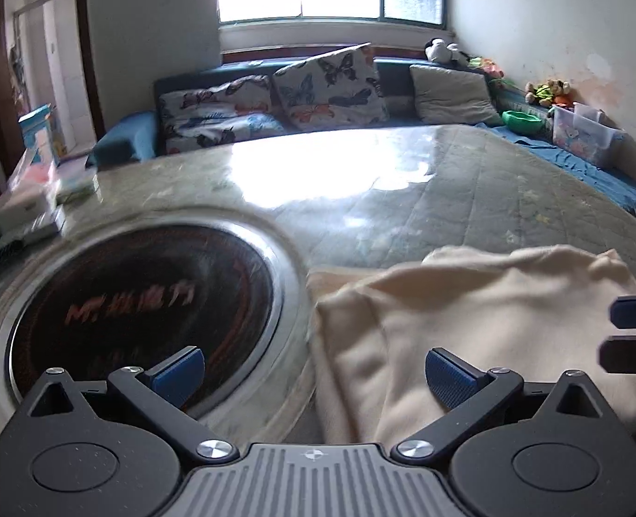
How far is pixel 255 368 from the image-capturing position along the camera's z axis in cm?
18.5

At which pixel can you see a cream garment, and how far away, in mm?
[477, 325], 161 mm

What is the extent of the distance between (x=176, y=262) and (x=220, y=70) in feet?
5.907

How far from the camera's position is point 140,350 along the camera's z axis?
19.3cm

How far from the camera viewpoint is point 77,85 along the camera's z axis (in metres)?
2.942

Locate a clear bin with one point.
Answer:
(585, 132)

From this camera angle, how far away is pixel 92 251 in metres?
0.284

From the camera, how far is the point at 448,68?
1.943 metres

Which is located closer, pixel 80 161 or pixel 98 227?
pixel 98 227

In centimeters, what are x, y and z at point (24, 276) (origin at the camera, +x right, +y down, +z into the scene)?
(-29.8, 1.5, 25.3)

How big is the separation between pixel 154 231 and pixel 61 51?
444.5cm

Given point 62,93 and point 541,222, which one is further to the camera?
point 62,93

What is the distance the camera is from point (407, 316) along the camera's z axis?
0.176 metres

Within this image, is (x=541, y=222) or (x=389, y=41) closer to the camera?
(x=541, y=222)

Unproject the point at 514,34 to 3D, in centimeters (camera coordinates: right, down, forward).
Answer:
(145.9, -168.3, 184.2)

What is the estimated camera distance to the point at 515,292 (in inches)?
7.35

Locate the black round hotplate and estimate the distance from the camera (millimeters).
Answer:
[145,306], 225 millimeters

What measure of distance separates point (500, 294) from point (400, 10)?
3.188 metres

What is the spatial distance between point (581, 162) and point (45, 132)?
13.786ft

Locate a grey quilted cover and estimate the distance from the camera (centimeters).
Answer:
(405,200), 34.1 centimeters

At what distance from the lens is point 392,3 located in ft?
7.664
